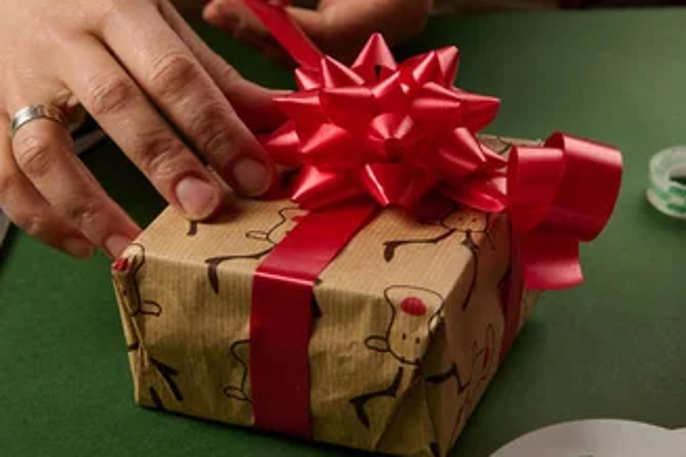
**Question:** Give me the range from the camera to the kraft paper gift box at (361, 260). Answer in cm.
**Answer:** Maybe 67.0 cm.

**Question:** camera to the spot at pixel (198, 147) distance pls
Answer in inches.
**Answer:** The camera is 28.9 in from the spot at pixel (198, 147).

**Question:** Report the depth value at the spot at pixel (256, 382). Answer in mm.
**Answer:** The depth is 681 mm.

